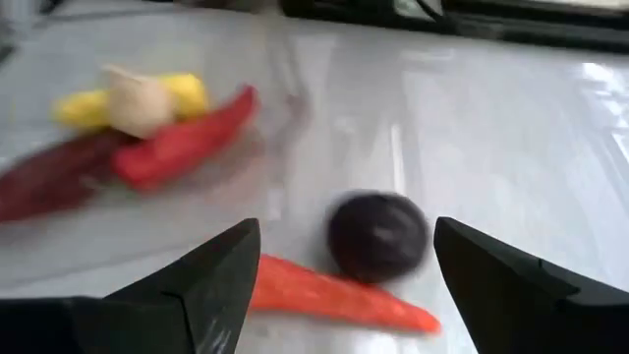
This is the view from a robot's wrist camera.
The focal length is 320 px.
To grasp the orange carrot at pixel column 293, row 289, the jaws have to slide left.
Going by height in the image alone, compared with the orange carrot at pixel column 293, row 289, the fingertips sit higher.
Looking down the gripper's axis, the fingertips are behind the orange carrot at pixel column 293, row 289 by 5.2 centimetres.
